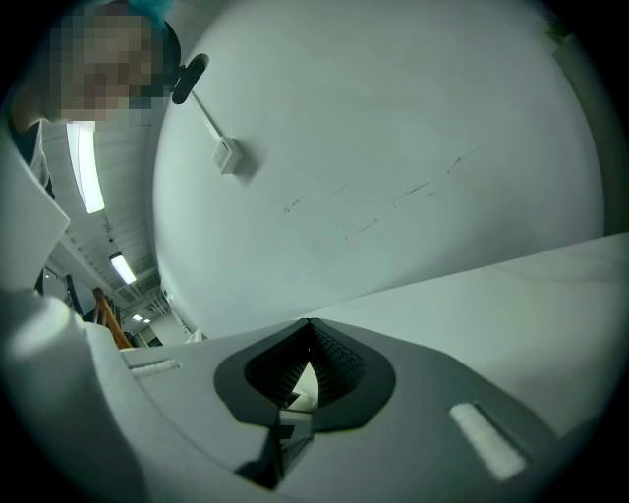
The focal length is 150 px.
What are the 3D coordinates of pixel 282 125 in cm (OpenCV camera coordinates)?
(-7.6, -30.3, 29.3)

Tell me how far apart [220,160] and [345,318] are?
22.05 inches

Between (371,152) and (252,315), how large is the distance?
0.815m

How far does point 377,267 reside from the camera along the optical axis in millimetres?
333

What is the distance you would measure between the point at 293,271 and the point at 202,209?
509 millimetres

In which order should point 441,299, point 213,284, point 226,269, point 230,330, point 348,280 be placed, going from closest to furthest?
point 441,299 < point 348,280 < point 226,269 < point 213,284 < point 230,330

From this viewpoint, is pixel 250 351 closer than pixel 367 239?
Yes

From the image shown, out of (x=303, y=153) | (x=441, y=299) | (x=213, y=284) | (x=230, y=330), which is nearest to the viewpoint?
(x=441, y=299)

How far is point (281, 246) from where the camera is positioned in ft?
1.419

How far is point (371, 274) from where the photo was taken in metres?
0.345

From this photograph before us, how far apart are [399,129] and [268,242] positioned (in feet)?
1.426

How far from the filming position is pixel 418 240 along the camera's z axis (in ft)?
0.895

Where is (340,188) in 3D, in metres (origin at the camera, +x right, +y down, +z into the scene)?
(0.057, -0.134, 0.304)

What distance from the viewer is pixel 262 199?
1.309ft

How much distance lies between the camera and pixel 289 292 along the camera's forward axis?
0.492 m

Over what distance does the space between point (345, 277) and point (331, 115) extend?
381 millimetres

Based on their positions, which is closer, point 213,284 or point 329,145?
point 329,145

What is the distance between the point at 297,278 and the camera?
45.3 cm

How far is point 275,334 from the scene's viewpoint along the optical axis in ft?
0.262

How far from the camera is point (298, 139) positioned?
29.5 centimetres

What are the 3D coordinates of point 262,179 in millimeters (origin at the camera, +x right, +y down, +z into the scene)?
(-140, -195, 374)

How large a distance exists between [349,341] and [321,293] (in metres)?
0.371

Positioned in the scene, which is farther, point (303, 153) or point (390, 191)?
point (303, 153)
